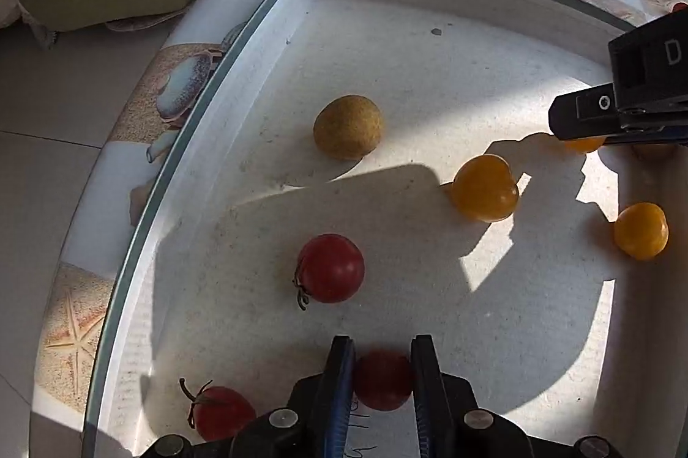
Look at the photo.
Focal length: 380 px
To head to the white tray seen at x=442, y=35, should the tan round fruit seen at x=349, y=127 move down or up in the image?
up
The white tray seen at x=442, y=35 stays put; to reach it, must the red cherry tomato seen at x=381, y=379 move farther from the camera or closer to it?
farther
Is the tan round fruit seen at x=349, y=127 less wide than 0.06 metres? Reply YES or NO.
YES
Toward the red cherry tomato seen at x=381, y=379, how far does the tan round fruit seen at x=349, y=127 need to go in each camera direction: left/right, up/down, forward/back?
right 0.012 metres, down 0.083 metres, back 0.020 metres
